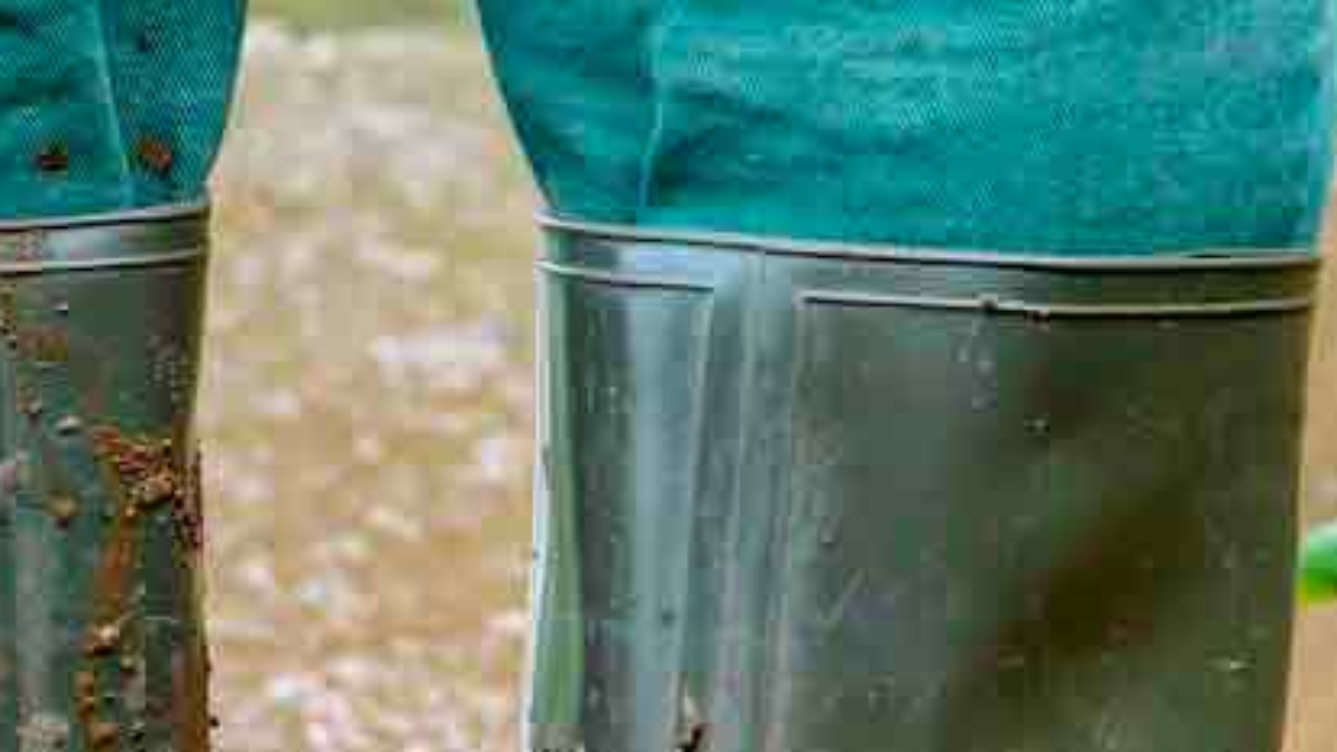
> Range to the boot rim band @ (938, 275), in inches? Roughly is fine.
It's about 47 in away.
